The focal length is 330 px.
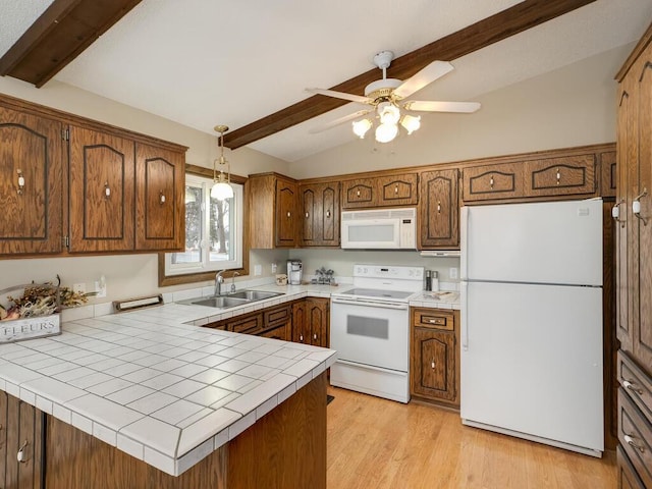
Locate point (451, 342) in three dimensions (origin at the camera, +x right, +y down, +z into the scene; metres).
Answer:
(1.03, 0.80, 2.67)

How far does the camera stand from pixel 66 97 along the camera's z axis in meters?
2.01

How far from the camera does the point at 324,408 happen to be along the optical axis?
1457mm

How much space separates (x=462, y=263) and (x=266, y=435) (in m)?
1.93

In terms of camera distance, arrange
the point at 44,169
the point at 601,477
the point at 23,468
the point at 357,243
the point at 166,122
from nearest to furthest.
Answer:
the point at 23,468
the point at 44,169
the point at 601,477
the point at 166,122
the point at 357,243

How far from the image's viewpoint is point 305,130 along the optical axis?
11.0ft

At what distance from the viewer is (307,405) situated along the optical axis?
1353 mm

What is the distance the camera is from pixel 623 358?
1454mm

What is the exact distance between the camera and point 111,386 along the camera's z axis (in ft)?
3.73

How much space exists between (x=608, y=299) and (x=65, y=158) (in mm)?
3424

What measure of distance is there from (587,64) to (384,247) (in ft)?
7.35

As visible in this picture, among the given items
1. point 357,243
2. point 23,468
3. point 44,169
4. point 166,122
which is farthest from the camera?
point 357,243

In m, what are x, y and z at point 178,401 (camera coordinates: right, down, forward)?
(-0.46, 0.50, 1.03)

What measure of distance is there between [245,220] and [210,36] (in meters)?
1.86

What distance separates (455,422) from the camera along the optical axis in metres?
2.59

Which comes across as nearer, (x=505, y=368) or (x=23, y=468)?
(x=23, y=468)

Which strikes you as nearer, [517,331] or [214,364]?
[214,364]

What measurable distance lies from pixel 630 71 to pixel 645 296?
964mm

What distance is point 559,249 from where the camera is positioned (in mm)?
2209

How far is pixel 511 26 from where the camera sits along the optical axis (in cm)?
208

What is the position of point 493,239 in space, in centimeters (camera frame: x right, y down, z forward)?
(123, -3, 240)

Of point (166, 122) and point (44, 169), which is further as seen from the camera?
point (166, 122)

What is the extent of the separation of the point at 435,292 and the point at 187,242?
2358mm
